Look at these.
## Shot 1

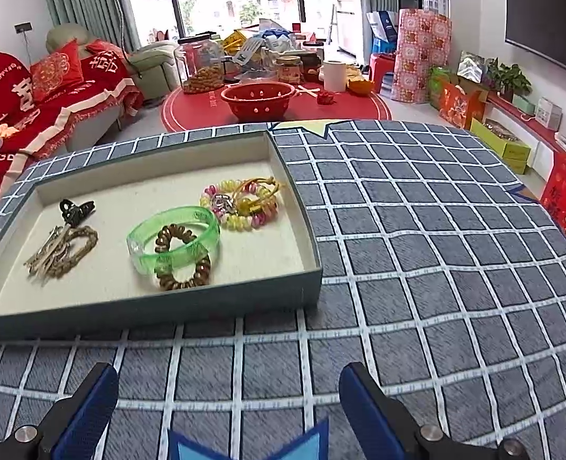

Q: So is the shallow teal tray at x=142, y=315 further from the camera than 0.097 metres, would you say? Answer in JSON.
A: {"result": true}
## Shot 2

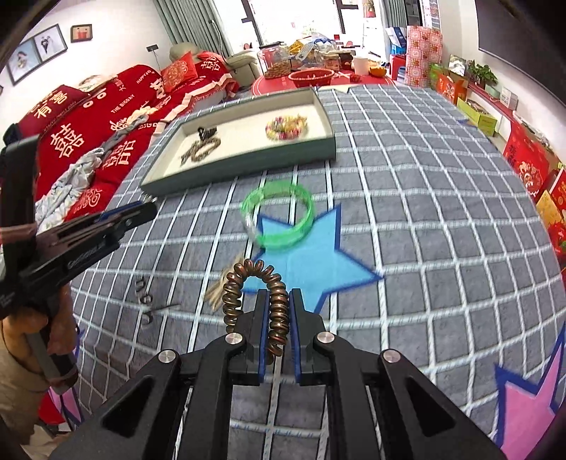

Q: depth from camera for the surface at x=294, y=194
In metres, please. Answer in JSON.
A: {"result_m": 0.231}
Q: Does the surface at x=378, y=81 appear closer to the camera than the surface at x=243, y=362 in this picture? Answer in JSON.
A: {"result": false}
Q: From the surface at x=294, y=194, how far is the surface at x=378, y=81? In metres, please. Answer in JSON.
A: {"result_m": 0.909}
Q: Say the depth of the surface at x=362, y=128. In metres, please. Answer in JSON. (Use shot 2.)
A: {"result_m": 0.280}
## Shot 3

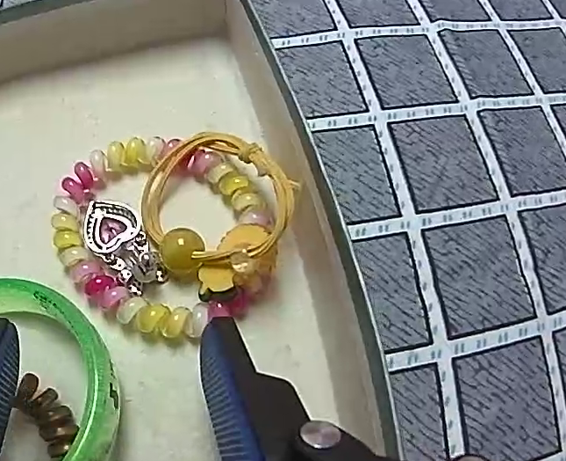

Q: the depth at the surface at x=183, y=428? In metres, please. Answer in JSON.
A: {"result_m": 0.140}
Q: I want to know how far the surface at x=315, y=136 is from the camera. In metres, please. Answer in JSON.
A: {"result_m": 0.189}
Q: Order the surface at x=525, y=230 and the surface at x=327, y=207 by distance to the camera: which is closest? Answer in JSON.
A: {"result": "surface at x=327, y=207"}
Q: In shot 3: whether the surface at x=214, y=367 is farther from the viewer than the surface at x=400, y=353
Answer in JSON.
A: {"result": false}
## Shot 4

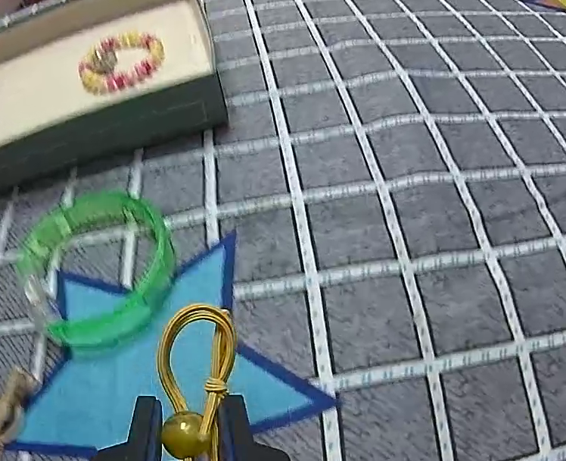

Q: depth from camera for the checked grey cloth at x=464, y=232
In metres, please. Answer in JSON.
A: {"result_m": 0.192}
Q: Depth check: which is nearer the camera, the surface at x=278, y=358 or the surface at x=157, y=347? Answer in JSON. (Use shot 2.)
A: {"result": "surface at x=278, y=358"}
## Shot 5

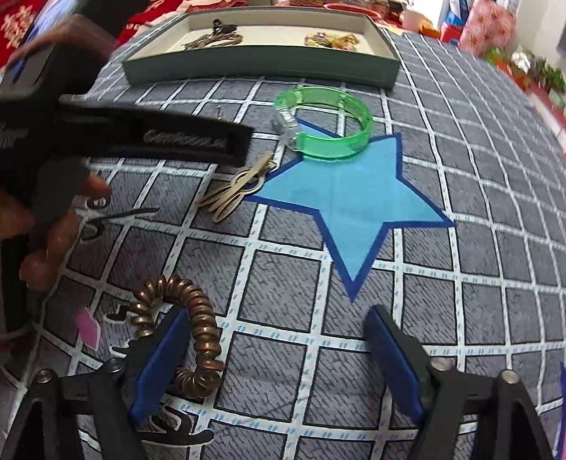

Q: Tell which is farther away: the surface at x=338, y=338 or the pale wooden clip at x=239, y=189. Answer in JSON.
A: {"result": "pale wooden clip at x=239, y=189"}
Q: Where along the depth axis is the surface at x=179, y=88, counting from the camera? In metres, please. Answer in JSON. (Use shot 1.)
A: {"result_m": 1.143}
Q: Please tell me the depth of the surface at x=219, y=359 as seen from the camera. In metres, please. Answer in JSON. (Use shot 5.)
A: {"result_m": 0.108}
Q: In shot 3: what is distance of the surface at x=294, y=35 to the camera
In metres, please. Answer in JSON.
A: {"result_m": 0.211}
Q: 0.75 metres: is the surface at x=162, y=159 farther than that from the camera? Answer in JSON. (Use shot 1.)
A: {"result": false}
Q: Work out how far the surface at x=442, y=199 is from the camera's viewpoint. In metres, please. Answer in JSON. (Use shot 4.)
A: {"result_m": 0.204}
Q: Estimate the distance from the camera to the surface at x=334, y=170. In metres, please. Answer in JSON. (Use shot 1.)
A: {"result_m": 0.340}
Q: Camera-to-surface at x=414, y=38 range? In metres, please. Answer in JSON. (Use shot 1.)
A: {"result_m": 1.958}
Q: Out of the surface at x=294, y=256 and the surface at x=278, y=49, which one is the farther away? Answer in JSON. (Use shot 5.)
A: {"result": "surface at x=278, y=49"}
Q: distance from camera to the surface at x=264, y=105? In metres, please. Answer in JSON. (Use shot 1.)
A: {"result_m": 0.705}
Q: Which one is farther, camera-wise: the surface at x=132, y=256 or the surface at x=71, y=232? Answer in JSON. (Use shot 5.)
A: {"result": "surface at x=132, y=256"}
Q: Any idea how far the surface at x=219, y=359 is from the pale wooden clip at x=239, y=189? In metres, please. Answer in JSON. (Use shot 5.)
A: {"result_m": 0.094}
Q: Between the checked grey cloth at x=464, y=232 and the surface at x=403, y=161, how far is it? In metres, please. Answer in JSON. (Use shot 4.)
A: {"result_m": 0.048}
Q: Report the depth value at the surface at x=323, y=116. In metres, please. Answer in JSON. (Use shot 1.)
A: {"result_m": 0.794}
